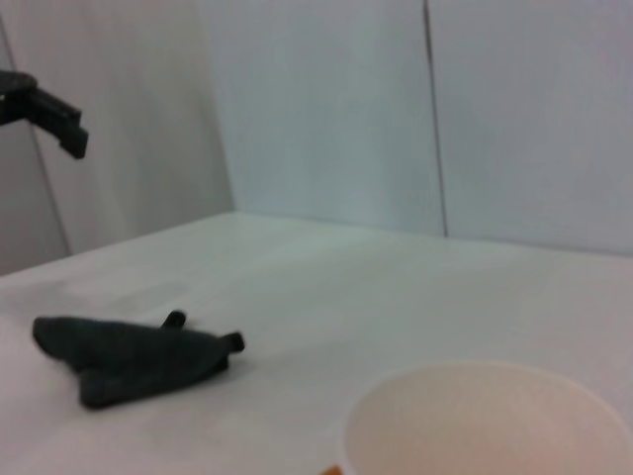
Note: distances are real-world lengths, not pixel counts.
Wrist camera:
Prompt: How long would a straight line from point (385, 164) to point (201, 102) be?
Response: Roughly 49.2 centimetres

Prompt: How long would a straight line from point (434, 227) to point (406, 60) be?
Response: Roughly 16.7 centimetres

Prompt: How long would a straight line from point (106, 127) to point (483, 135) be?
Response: Roughly 77.6 centimetres

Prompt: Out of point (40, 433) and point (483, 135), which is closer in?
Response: Point (40, 433)

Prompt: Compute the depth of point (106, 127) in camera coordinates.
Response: Roughly 109.2 centimetres

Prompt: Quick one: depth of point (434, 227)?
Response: Roughly 61.6 centimetres

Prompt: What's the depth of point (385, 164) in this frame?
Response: Roughly 64.1 centimetres

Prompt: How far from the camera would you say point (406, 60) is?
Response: Roughly 58.1 centimetres

